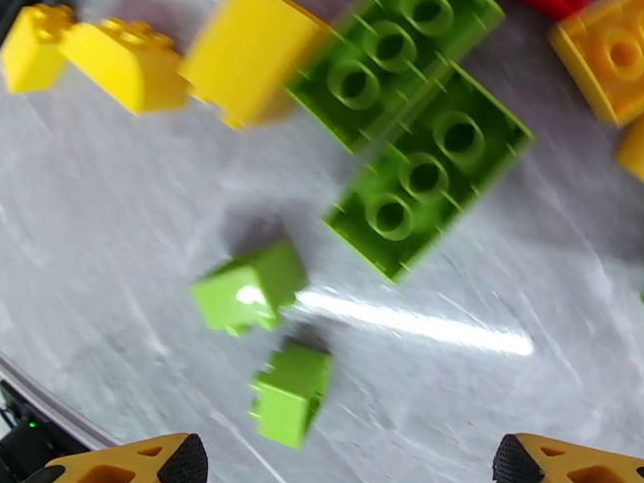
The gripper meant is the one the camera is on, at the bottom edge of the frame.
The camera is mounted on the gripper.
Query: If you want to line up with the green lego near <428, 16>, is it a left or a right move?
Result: Right.
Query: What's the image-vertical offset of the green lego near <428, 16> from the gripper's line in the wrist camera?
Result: Up 9.8 centimeters.
